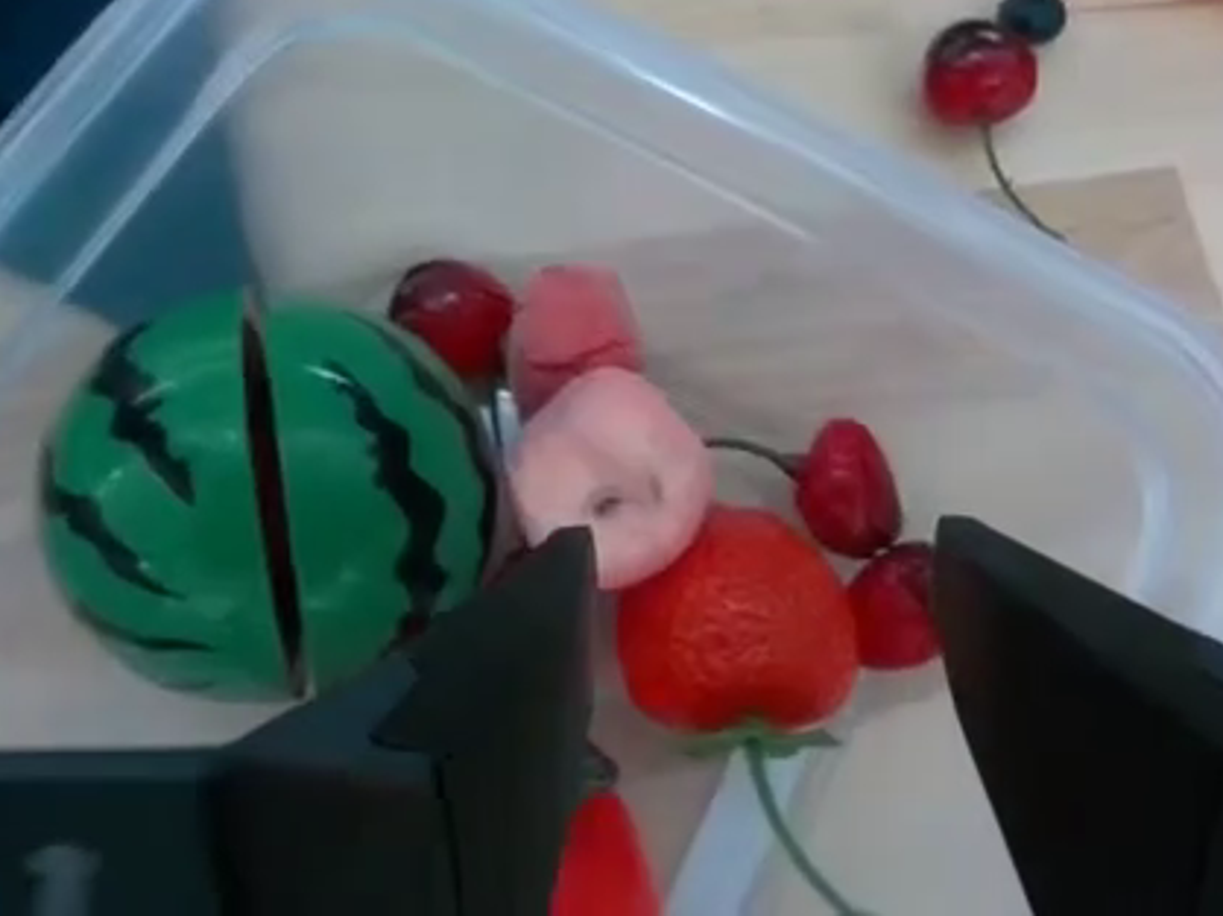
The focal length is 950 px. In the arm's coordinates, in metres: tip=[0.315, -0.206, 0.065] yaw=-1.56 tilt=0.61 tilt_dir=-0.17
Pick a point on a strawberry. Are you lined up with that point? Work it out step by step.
Strawberry: at (735, 630)
Going straight down, the gripper lands at: (712, 582)
Offset right in the image ≈ 0.004 m
Offset up in the image ≈ -0.007 m
Image right, in the arm's axes = (cos(yaw), sin(yaw)) = (cos(-1.56), sin(-1.56)) = (0.011, -1.000)
Image up, in the arm's axes = (-sin(yaw), cos(yaw)) = (1.000, 0.011)
Move = offset right · image right + offset up · image up = 0.004 · (0.011, -1.000) + (-0.007) · (1.000, 0.011) = (-0.007, -0.004) m
New position = tip + move = (0.315, -0.206) + (-0.007, -0.004) = (0.308, -0.210) m
Length of the move = √((-0.007)² + (-0.004)²) = 0.008 m
Lined up (within 0.02 m)? 0.008 < 0.02, so yes
